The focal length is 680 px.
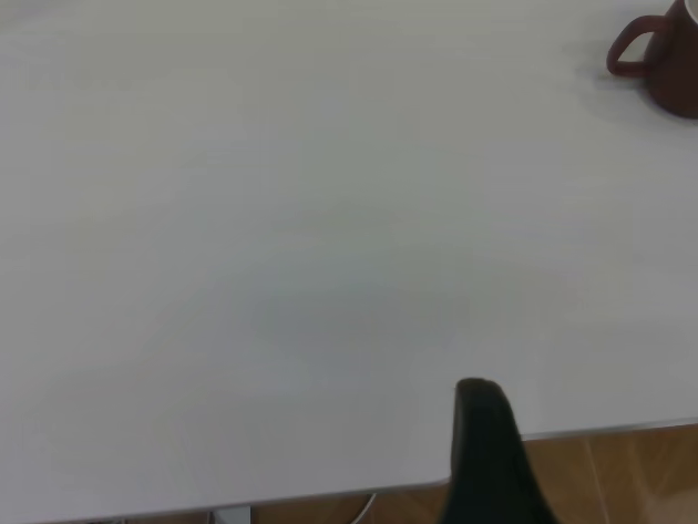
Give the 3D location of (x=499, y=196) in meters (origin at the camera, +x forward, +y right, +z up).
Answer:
(0.498, 0.110, 0.048)

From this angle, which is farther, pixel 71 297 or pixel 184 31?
pixel 184 31

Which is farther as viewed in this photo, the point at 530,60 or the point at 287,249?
the point at 530,60

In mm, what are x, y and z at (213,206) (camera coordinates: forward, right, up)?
(505, -100, 41)

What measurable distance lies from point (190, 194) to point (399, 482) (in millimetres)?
256

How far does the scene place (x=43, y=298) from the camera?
48.0cm

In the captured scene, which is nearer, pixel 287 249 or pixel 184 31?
pixel 287 249

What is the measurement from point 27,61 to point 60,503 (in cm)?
35.8

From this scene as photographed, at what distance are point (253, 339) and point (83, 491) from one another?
0.138 m

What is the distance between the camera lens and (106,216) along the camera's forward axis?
1.658 ft

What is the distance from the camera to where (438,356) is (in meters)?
0.450

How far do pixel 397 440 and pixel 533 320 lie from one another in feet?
0.402

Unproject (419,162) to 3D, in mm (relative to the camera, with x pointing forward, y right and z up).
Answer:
(513, 53, 75)

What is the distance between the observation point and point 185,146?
0.528m

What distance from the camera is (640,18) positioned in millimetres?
477

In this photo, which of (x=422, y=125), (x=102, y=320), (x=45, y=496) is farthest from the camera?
(x=422, y=125)

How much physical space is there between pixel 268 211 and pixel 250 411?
0.148 meters

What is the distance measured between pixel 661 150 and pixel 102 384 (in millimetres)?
432

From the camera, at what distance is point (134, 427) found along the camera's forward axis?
17.31 inches

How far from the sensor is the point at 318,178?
51.1cm

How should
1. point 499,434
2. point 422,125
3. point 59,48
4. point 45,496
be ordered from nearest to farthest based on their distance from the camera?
point 499,434, point 45,496, point 422,125, point 59,48

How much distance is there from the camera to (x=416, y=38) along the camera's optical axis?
0.563 meters

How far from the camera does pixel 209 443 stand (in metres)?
0.433
